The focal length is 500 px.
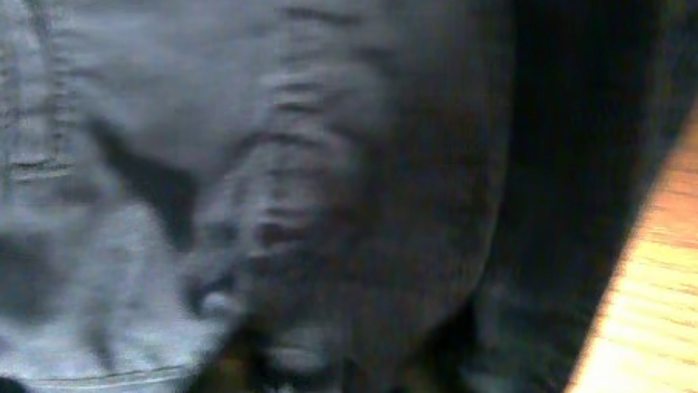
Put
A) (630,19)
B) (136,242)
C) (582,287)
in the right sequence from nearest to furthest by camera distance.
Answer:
1. (630,19)
2. (582,287)
3. (136,242)

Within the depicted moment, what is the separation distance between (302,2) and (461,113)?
43 millimetres

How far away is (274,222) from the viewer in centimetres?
13.1

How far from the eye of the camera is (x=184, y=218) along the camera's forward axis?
14.3 cm

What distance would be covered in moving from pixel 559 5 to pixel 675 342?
0.261 feet

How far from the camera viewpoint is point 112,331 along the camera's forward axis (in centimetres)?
15.7

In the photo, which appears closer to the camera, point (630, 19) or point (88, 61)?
point (630, 19)

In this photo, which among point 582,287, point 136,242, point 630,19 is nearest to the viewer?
point 630,19

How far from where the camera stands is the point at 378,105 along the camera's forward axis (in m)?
0.11

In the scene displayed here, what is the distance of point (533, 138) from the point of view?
0.356 ft

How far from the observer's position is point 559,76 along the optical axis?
10.3cm

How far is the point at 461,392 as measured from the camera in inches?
2.71

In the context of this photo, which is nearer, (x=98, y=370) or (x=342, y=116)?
(x=342, y=116)

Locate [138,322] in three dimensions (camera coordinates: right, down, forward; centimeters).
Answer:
(-6.6, 3.9, 15.4)

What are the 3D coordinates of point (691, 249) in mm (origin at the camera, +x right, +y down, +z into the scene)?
(71, 11, 109)

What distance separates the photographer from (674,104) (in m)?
0.10

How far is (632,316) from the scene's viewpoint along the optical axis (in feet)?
0.39

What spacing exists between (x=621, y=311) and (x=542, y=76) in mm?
57

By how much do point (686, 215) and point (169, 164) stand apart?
0.409 ft

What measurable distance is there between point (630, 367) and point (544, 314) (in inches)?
1.00

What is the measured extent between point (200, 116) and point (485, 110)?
0.236ft

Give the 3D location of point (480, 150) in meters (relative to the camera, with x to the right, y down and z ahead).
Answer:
(0.029, -0.010, 0.112)
